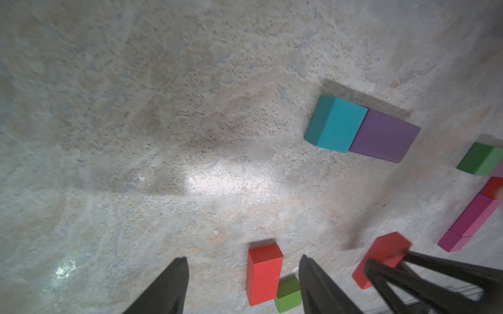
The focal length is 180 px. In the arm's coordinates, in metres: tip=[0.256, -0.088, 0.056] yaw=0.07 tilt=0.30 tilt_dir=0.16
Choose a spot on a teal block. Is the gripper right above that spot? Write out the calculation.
Teal block: pixel (338, 118)
Spot straight below the gripper: (227, 209)
Offset right in the picture ≈ 0.071 m
Offset up in the picture ≈ 0.063 m
Picture right, in the arm's axes = (cos(yaw), sin(yaw)) = (cos(0.07), sin(0.07)) = (0.998, 0.070)
Picture up, in the arm's axes = (-sin(yaw), cos(yaw)) = (-0.070, 0.998)
Move = offset right × picture right + offset up × picture up = 0.071 × (0.998, 0.070) + 0.063 × (-0.070, 0.998) = (0.066, 0.068) m
Goal = tip + move = (0.256, -0.088) + (0.066, 0.068) = (0.322, -0.020) m
Distance to move = √(0.066² + 0.068²) = 0.095 m
Lined up (within 0.02 m)? 0.095 ≥ 0.02, so no
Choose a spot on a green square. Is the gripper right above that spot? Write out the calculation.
Green square: pixel (289, 298)
Spot straight below the gripper: (227, 209)
Offset right in the picture ≈ 0.060 m
Offset up in the picture ≈ -0.117 m
Picture right, in the arm's axes = (cos(yaw), sin(yaw)) = (cos(0.07), sin(0.07)) = (0.998, 0.070)
Picture up, in the arm's axes = (-sin(yaw), cos(yaw)) = (-0.070, 0.998)
Move = offset right × picture right + offset up × picture up = 0.060 × (0.998, 0.070) + (-0.117) × (-0.070, 0.998) = (0.068, -0.113) m
Goal = tip + move = (0.256, -0.088) + (0.068, -0.113) = (0.324, -0.201) m
Distance to move = √(0.068² + (-0.113)²) = 0.132 m
Lined up (within 0.02 m)? 0.132 ≥ 0.02, so no
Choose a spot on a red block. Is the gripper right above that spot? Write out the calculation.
Red block: pixel (266, 256)
Spot straight below the gripper: (227, 209)
Offset right in the picture ≈ 0.031 m
Offset up in the picture ≈ -0.048 m
Picture right, in the arm's axes = (cos(yaw), sin(yaw)) = (cos(0.07), sin(0.07)) = (0.998, 0.070)
Picture up, in the arm's axes = (-sin(yaw), cos(yaw)) = (-0.070, 0.998)
Move = offset right × picture right + offset up × picture up = 0.031 × (0.998, 0.070) + (-0.048) × (-0.070, 0.998) = (0.034, -0.046) m
Goal = tip + move = (0.256, -0.088) + (0.034, -0.046) = (0.290, -0.134) m
Distance to move = √(0.034² + (-0.046)²) = 0.057 m
Lined up (within 0.02 m)? 0.057 ≥ 0.02, so no
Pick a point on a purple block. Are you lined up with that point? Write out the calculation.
Purple block: pixel (386, 135)
Spot straight below the gripper: (227, 209)
Offset right in the picture ≈ 0.116 m
Offset up in the picture ≈ 0.049 m
Picture right, in the arm's axes = (cos(yaw), sin(yaw)) = (cos(0.07), sin(0.07)) = (0.998, 0.070)
Picture up, in the arm's axes = (-sin(yaw), cos(yaw)) = (-0.070, 0.998)
Move = offset right × picture right + offset up × picture up = 0.116 × (0.998, 0.070) + 0.049 × (-0.070, 0.998) = (0.112, 0.057) m
Goal = tip + move = (0.256, -0.088) + (0.112, 0.057) = (0.368, -0.031) m
Distance to move = √(0.112² + 0.057²) = 0.126 m
Lined up (within 0.02 m)? 0.126 ≥ 0.02, so no
